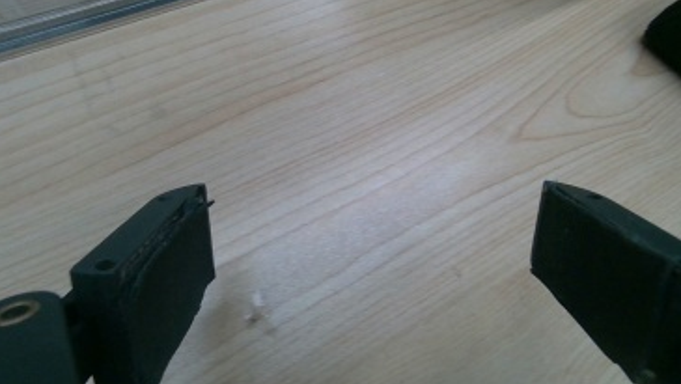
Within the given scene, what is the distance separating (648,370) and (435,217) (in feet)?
0.244

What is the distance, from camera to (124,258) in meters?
0.063

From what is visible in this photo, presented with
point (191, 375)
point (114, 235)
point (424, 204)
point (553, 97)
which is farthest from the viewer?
point (553, 97)

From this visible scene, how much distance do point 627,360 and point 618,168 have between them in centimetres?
10.5

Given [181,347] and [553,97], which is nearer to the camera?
[181,347]

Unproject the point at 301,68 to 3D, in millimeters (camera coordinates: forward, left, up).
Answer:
(158, 16, 49)

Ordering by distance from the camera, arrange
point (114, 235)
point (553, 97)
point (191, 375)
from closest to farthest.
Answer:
point (114, 235) → point (191, 375) → point (553, 97)

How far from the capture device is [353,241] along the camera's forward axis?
131 mm

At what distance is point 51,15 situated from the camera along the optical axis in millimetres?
154

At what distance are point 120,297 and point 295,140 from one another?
92 millimetres

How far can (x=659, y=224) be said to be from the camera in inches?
5.76

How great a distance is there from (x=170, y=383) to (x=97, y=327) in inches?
2.22

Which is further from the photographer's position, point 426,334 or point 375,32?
point 375,32

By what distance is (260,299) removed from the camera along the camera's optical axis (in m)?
0.121

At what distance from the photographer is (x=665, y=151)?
160 mm

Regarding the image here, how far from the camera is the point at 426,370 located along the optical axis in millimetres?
117

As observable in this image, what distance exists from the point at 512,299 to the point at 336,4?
13.7cm

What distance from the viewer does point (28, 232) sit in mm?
121

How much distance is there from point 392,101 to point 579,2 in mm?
116

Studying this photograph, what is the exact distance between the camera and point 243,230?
0.129 m

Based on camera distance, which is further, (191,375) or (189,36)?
(189,36)

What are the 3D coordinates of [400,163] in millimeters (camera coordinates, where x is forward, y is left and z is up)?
(145, -21, 10)

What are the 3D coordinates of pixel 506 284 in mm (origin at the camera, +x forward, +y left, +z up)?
(130, -53, -29)
